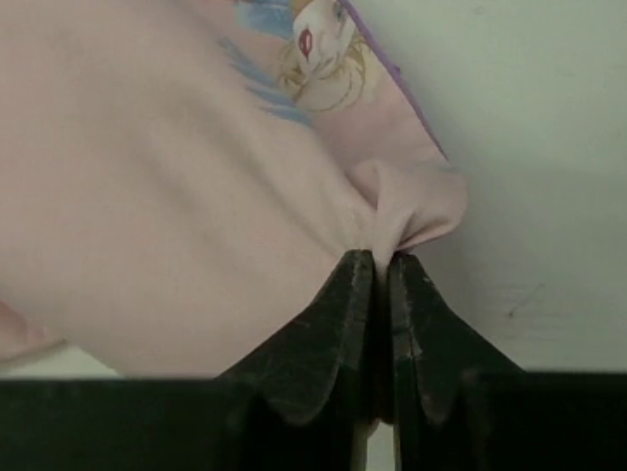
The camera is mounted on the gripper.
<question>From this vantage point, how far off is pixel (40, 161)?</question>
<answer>In this image, the depth of pixel (40, 161) is roughly 260 millimetres.</answer>
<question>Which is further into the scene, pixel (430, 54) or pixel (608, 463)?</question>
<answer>Between pixel (430, 54) and pixel (608, 463), the more distant from the lens is pixel (430, 54).</answer>
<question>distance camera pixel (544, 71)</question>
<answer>Pixel (544, 71) has a depth from the camera of 290 millimetres.</answer>
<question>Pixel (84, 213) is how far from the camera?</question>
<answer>Relative to the camera, pixel (84, 213) sits at a depth of 250 millimetres.</answer>
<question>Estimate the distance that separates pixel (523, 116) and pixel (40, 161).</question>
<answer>The 3D distance between pixel (523, 116) and pixel (40, 161) comes to 195 millimetres.</answer>
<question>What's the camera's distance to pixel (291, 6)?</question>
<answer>The z-distance from the camera to pixel (291, 6) is 275 millimetres.</answer>
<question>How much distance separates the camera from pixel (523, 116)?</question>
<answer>From where the picture was taken, pixel (523, 116) is about 286 millimetres away.</answer>
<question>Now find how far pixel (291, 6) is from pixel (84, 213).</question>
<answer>Taking depth into account, pixel (84, 213) and pixel (291, 6) are 115 millimetres apart.</answer>
